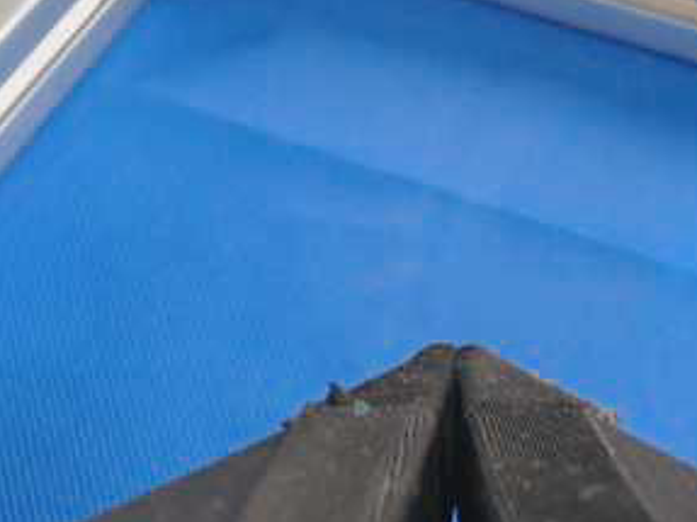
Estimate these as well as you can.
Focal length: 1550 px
<question>Given 20 inches, is the surface at 251,321 nearer the camera than that?</question>
<answer>yes</answer>
<question>Given 6 inches, is the surface at 557,193 nearer the camera than that?</question>
<answer>no</answer>
<question>Given 6 inches, is the surface at 282,236 nearer the camera than that?</question>
<answer>no</answer>
<question>Given 7.1 inches, is the surface at 219,3 nearer the camera than that?</question>
<answer>no</answer>
<question>Given 30 inches, is the surface at 644,193 nearer the camera than that?</question>
<answer>yes</answer>
<question>Given 6 inches, is the surface at 603,501 nearer the camera than that?</question>
<answer>yes</answer>
<question>What's the depth to the surface at 639,273 (inches)? A rough figure will do. Tell me briefly.</question>
<answer>About 12 inches.</answer>
